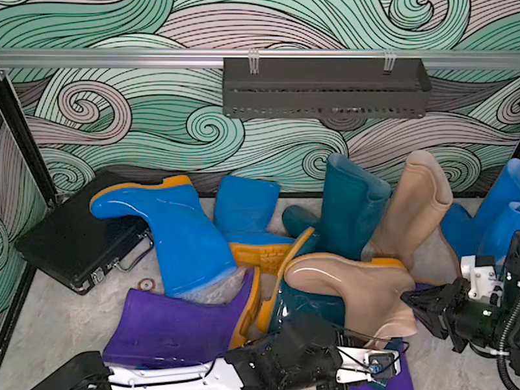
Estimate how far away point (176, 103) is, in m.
1.077
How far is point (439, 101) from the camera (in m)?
1.063
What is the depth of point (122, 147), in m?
1.154
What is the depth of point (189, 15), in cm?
93.0
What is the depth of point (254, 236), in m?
1.077
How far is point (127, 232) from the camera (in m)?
1.081
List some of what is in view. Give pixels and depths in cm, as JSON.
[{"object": "black case", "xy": [81, 247], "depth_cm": 108.1}]
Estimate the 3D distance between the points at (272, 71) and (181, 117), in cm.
25.9
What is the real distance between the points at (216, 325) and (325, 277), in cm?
24.0
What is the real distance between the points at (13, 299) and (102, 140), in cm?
42.9
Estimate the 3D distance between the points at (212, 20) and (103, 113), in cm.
34.0
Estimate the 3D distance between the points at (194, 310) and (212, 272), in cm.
9.0
